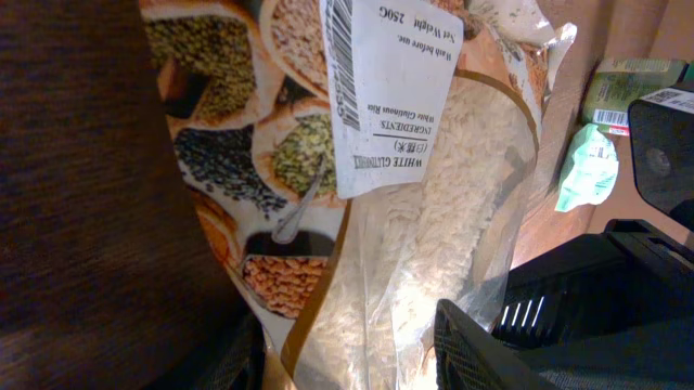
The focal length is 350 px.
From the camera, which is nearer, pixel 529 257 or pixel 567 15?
pixel 567 15

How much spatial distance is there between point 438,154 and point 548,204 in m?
0.309

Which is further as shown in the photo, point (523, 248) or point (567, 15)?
point (523, 248)

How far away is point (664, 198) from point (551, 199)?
0.228 m

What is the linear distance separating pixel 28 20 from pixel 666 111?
173 mm

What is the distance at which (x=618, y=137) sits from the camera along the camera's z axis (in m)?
0.333

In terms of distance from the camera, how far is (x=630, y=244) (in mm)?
141

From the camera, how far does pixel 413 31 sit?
7.5cm

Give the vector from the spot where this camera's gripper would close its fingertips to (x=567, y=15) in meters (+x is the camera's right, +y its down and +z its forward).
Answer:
(0.136, -0.145, 0.120)

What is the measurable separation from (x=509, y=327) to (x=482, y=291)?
1.49 inches

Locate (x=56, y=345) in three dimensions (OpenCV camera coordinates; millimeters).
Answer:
(-51, 26, 61)

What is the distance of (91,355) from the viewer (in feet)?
0.217

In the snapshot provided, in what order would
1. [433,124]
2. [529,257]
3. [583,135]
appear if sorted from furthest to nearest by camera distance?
[529,257] > [583,135] > [433,124]

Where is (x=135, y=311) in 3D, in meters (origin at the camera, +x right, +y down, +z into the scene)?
(-0.043, 0.023, 0.070)

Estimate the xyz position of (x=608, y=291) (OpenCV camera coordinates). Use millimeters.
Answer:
(105, 39, 140)

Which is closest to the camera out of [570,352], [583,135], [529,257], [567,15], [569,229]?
[570,352]

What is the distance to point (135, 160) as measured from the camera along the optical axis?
0.062m

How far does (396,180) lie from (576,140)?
12.82 inches

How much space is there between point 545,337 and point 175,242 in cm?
15.5

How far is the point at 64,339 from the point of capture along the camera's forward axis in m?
0.062

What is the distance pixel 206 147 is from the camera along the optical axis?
0.189 ft

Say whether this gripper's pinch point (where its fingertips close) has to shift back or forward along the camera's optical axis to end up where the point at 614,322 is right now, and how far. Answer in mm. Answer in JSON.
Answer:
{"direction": "forward", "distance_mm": 51}

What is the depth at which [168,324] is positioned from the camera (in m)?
0.076

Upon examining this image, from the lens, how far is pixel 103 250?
0.204 feet

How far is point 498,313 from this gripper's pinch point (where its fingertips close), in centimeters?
8.7

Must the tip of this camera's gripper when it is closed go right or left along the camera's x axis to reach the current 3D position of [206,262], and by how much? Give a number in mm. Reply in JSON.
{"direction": "left", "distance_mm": 31}
